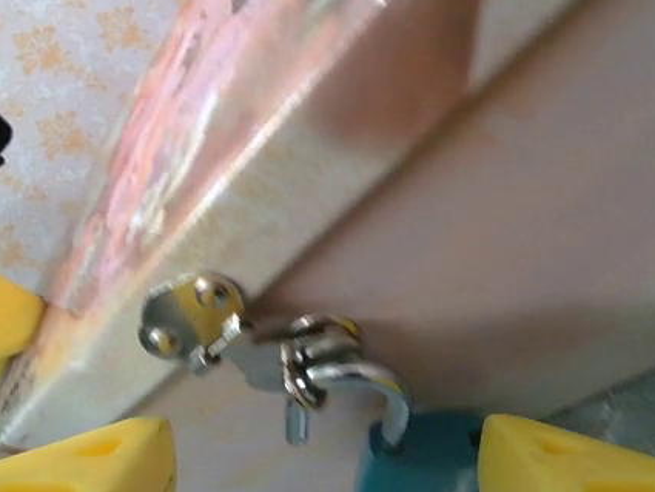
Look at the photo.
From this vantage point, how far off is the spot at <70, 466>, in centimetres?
approximately 7.6 centimetres
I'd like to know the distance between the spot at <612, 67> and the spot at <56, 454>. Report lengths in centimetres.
approximately 8.2 centimetres
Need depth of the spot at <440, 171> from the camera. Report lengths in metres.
approximately 0.074 metres
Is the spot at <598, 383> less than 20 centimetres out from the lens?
yes
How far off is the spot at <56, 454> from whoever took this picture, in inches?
approximately 3.1 inches
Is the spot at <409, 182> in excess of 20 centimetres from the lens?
no
